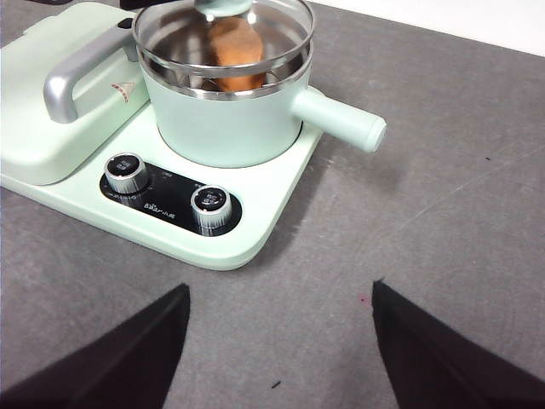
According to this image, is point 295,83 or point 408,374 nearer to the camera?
point 408,374

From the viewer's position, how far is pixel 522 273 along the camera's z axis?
0.376 m

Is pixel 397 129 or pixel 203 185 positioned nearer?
pixel 203 185

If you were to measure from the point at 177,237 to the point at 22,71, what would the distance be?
0.818 ft

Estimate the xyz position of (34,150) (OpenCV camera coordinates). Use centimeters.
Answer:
(-20.6, -4.4, 32.5)

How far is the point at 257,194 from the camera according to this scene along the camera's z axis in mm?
351

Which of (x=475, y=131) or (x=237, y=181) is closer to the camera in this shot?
(x=237, y=181)

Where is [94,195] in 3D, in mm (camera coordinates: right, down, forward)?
(-162, -7, 338)

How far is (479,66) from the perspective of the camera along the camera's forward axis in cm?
60.1

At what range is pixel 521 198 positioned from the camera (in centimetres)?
43.6

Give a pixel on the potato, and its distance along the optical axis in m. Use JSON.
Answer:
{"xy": [235, 49], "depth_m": 0.333}

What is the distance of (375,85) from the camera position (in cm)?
55.6

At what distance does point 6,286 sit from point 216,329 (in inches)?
7.54

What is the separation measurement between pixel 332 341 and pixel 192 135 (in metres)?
0.217

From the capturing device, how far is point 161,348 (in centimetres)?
9.9

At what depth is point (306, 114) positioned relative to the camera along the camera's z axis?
34.1cm

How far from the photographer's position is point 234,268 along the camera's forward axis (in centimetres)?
33.3

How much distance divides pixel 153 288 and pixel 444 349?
308mm

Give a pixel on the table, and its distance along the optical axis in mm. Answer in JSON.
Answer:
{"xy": [443, 213], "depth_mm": 418}
